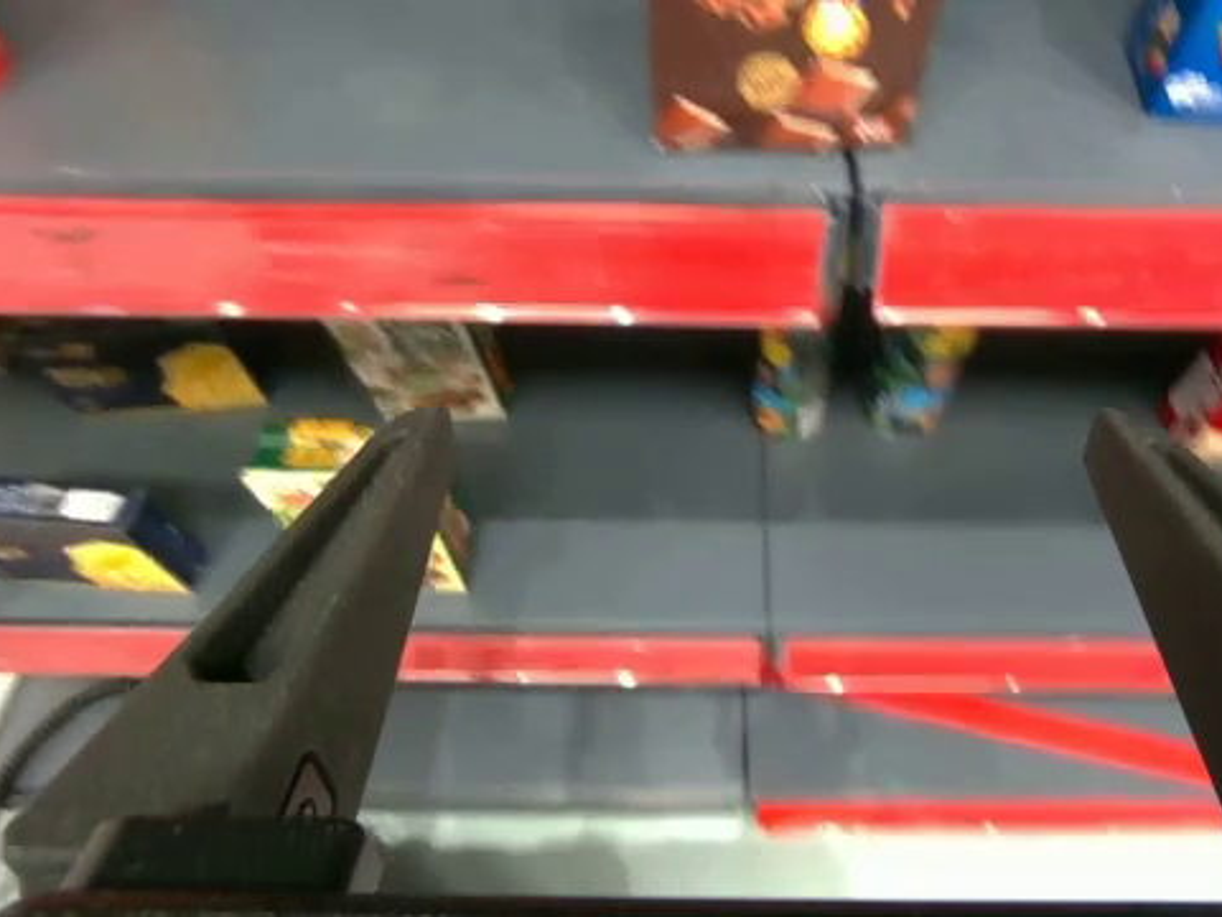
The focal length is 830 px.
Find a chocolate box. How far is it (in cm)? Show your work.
Pixel: (785, 75)
Edge pixels: (653, 76), (922, 76)
Apparent size = 922 − 653 = 269 px
Real size ≈ 8.9 cm
Distance = focal length × real size ÷ apparent size = 830 × 8.9 ÷ 269 = 27.5 cm
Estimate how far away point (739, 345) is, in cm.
73.2
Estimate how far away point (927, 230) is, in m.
0.287
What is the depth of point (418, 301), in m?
0.306
